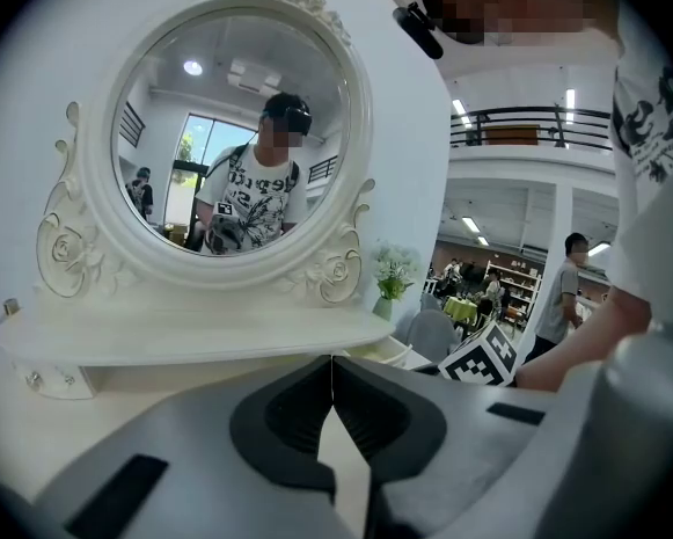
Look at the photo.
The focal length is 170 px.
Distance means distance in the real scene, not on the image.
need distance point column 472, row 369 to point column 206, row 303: Around 16 inches, point to point.
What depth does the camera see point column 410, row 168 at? That's 21 inches.
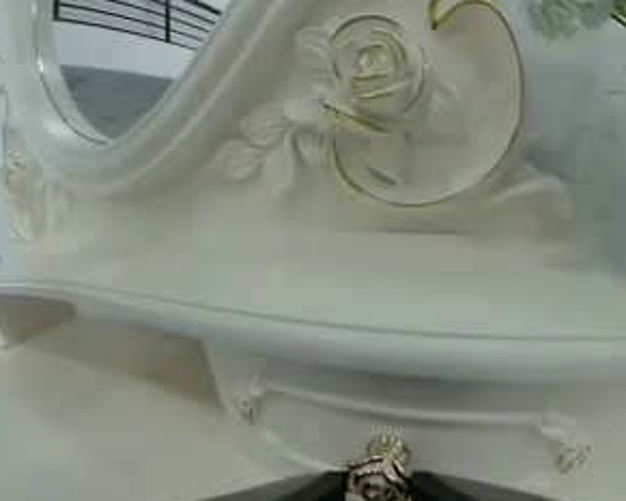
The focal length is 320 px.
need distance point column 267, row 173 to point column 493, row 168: Around 6 inches, point to point.
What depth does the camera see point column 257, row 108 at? That's 9 inches.
